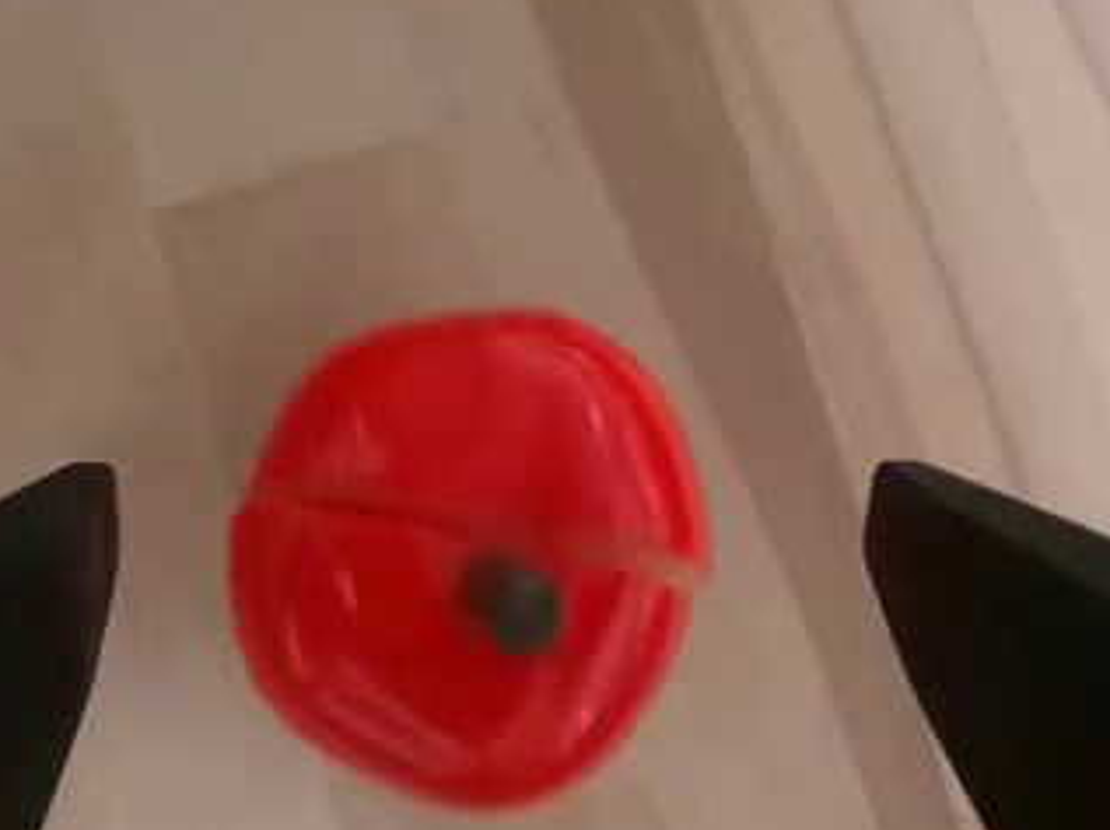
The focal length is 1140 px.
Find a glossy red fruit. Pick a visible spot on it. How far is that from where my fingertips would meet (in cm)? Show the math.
Where the fingertips would meet: at (516, 508), depth ~ 10.9 cm
Glossy red fruit: at (470, 527), depth ~ 12.3 cm
Forward = object depth - fingertip depth = 12.3 - 10.9 = 1.4 cm
Right of the fingertips ~ -0.4 cm
Down from the fingertips ~ 0.4 cm
Distance = sqrt(forward**2 + right**2 + down**2) = sqrt(1.4**2 + (-0.4)**2 + 0.4**2) = 1.5 cm
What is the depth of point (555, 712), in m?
0.12
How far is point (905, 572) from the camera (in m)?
0.10
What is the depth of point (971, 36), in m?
0.19
